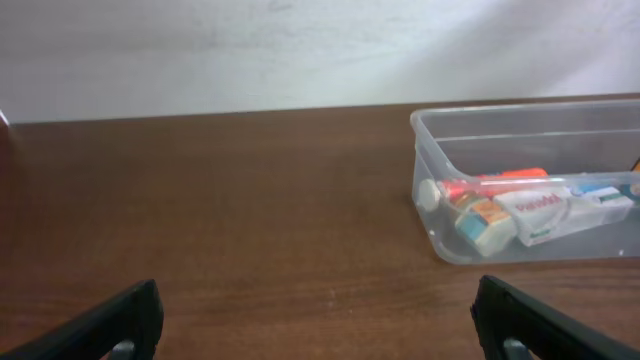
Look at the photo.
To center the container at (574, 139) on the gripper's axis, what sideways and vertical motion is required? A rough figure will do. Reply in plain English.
To line the gripper up with the container at (574, 139) in its own frame, it should move 28 cm right and 4 cm down.
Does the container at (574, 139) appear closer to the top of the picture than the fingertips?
Yes.
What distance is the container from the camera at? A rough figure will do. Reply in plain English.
The depth of the container is 35 cm.
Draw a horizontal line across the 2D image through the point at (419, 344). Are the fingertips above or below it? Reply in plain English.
The fingertips appear above the point at (419, 344) in the 2D image.
